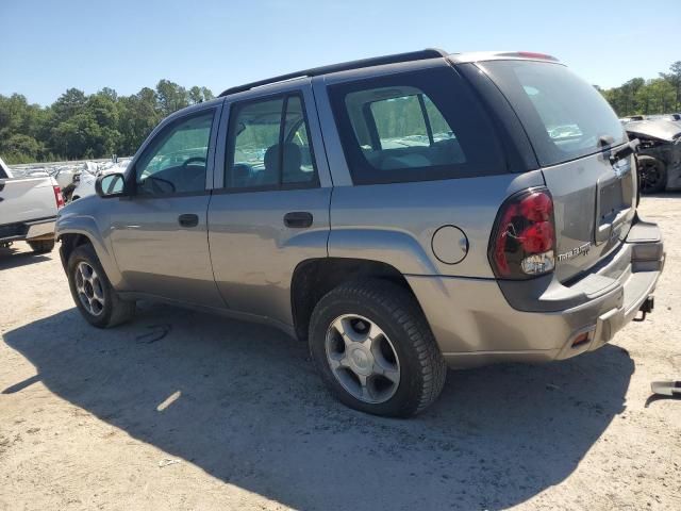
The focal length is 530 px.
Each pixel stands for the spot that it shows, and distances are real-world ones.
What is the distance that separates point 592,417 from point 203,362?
272 cm

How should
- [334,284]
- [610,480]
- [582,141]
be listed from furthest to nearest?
[334,284]
[582,141]
[610,480]

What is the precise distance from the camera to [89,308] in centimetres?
515

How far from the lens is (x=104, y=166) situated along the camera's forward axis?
20.2 m

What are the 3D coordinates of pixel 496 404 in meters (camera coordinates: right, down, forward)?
(0.93, 0.88, 3.17)

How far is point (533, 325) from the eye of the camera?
2.44 metres

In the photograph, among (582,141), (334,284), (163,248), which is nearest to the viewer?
(582,141)

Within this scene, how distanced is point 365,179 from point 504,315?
1.01 m

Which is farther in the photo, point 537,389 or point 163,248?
point 163,248

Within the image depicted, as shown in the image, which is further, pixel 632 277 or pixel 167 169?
pixel 167 169

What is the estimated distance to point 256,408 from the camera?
334 cm

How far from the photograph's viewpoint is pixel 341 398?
323cm

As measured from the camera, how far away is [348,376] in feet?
10.5

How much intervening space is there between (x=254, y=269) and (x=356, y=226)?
904 millimetres

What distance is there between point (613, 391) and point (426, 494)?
57.6 inches

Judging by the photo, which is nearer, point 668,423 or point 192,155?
point 668,423

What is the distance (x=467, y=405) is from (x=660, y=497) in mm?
1097

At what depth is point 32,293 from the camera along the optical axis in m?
6.72

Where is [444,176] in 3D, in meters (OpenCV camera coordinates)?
(0.50, -0.38, 2.59)

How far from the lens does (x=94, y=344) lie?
4.73 meters

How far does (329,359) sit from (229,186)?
133 centimetres

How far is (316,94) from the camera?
3.12m

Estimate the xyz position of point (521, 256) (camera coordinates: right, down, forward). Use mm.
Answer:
(815, 2, 2393)
